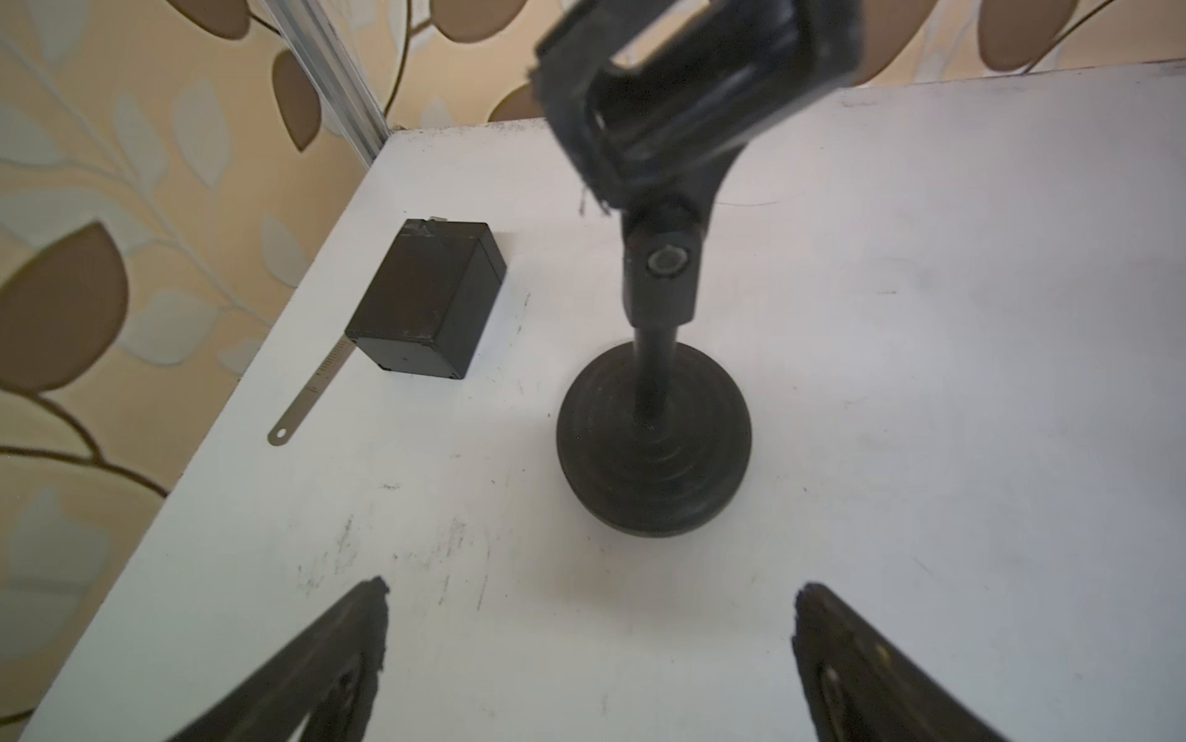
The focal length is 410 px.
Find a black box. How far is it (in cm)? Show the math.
Pixel: (422, 313)
Edge pixels: (376, 273), (487, 317)
Apparent size = √((487 − 376)² + (317 − 273)²) = 119 px
Actual size ≈ 8.2 cm
Distance from the camera = focal length × actual size ÷ apparent size = 410 × 8.2 ÷ 119 = 28.3 cm
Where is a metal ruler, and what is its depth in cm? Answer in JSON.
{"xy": [286, 426], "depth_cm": 29.6}
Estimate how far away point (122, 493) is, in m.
0.288
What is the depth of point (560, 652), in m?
0.198
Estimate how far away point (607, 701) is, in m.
0.185
